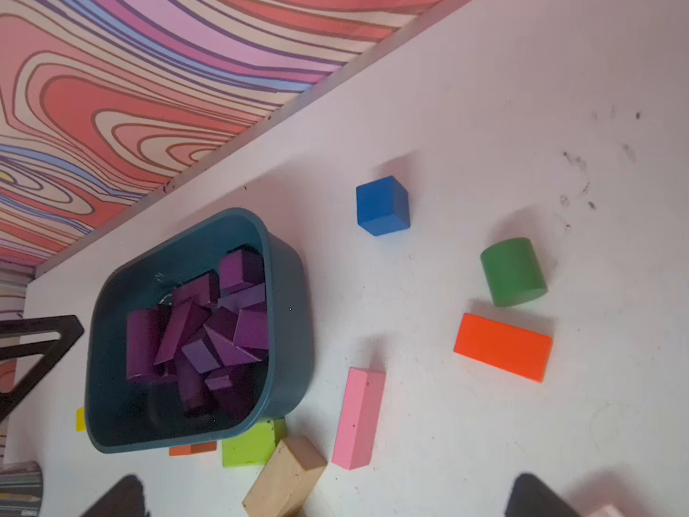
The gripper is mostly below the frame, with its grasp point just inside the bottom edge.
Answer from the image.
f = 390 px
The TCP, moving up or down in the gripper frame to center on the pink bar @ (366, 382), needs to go 9.2 cm down.
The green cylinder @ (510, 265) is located 18.0 cm from the end effector's fingertips.
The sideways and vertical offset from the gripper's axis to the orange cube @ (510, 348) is 10.8 cm to the right and 5.4 cm down.
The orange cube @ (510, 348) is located 17.7 cm from the end effector's fingertips.
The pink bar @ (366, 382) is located 17.3 cm from the end effector's fingertips.
